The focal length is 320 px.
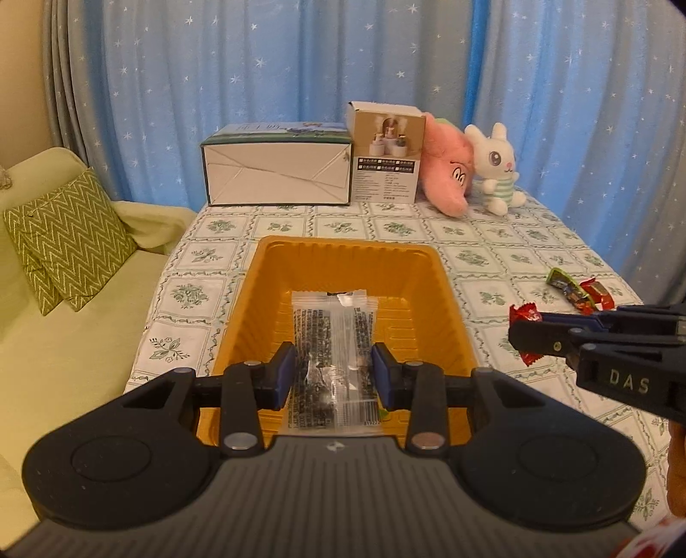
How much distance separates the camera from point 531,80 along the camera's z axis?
603mm

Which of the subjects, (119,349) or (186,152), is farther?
(186,152)

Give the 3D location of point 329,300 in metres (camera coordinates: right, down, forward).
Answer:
(-0.003, 0.015, 0.166)

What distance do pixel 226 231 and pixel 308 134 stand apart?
0.778ft

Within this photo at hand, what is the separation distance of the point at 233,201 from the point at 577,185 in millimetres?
998

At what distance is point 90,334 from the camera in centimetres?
71.2

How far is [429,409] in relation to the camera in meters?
0.073

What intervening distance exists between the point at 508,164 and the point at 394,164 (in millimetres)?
244

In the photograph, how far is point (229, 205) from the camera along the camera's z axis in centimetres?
58.3

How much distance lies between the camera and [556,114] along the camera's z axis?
0.679 metres

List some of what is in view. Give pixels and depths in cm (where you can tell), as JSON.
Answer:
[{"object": "clear snack packet", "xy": [332, 343]}, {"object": "blue starred curtain", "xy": [279, 64], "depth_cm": 74.4}, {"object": "pink plush toy", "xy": [446, 171], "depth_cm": 58.9}, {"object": "table", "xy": [492, 241], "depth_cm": 52.6}, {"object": "smaller upright box", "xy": [386, 158], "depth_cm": 57.1}, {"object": "white plush rabbit", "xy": [494, 168], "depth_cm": 56.0}]

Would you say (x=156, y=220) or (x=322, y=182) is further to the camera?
(x=156, y=220)

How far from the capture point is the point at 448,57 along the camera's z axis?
2.000 feet

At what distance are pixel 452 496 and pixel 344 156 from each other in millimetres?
558

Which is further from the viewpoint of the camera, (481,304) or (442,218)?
(442,218)

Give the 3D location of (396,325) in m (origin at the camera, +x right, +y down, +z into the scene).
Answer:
(0.072, 0.063, 0.367)

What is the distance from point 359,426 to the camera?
0.417ft

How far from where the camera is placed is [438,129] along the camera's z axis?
56.1 centimetres
